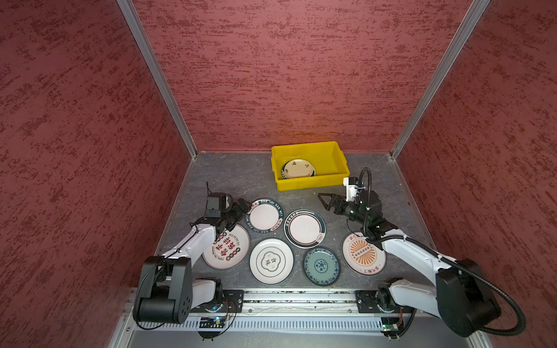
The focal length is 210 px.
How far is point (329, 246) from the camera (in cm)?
89.5
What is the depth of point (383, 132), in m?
1.176
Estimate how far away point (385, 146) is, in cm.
125.7
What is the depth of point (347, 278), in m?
0.810
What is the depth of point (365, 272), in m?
0.814
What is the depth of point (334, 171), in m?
1.172
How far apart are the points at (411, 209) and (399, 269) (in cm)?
34.8
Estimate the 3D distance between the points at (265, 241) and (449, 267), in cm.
62.1
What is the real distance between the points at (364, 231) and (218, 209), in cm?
47.7
